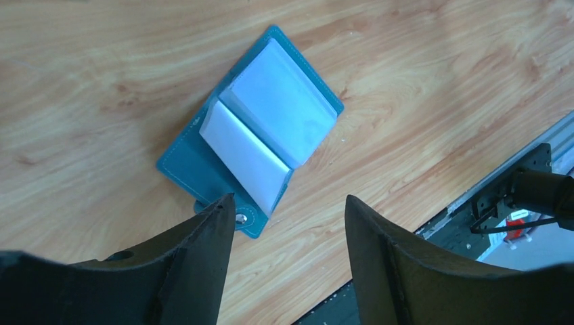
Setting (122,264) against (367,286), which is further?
(367,286)

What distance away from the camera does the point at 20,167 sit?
19.3 centimetres

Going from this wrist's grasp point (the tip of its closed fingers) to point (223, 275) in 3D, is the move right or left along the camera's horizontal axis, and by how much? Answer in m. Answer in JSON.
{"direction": "left", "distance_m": 0.027}

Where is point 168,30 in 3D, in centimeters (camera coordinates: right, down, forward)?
(-9.3, -10.1, 21.8)

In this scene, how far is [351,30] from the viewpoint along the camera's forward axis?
28.8 cm

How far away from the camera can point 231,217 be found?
133mm

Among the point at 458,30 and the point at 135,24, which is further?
the point at 458,30

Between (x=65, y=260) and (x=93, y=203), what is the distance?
4.6cm

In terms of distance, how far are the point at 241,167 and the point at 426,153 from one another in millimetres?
249

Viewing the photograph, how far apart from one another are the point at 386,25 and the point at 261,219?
0.781ft

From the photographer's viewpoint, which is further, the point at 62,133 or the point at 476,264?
the point at 62,133

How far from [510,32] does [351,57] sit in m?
0.279

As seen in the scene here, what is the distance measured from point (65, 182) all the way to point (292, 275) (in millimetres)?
217

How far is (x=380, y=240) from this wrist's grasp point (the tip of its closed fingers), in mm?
67

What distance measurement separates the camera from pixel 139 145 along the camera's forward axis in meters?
0.222

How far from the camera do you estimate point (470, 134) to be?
40.0cm

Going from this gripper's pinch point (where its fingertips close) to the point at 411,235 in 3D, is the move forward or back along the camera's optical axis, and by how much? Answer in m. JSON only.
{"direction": "back", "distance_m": 0.055}

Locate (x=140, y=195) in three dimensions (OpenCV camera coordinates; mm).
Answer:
(-119, 23, 229)

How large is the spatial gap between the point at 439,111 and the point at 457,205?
0.142 metres

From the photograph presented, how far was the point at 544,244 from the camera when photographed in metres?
0.509

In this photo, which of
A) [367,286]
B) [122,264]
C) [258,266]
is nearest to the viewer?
[122,264]

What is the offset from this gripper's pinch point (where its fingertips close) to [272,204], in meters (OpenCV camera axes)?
(-0.016, 0.016, 0.102)

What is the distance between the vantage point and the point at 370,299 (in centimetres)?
9.8

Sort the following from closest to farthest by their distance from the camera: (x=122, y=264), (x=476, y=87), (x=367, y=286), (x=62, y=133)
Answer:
(x=122, y=264)
(x=367, y=286)
(x=62, y=133)
(x=476, y=87)

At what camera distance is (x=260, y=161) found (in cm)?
24.8

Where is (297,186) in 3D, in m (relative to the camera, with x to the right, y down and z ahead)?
(0.005, 0.021, 0.291)

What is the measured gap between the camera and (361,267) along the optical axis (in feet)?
0.363
